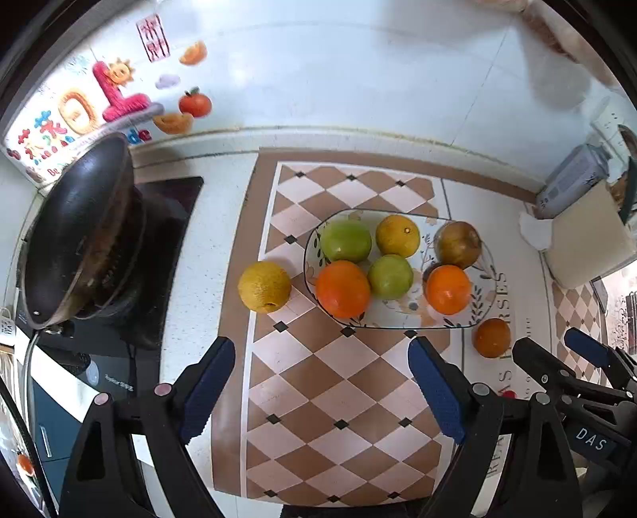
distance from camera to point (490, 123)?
Roughly 11.2 inches.

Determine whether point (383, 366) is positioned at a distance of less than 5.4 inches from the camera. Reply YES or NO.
NO.

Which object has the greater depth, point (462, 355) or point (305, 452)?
Point (462, 355).

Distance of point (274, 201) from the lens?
Roughly 14.4 inches.

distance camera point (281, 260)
Roughly 13.1 inches.

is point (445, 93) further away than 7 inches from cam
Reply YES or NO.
YES.

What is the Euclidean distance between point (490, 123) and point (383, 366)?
Roughly 17.0 inches.

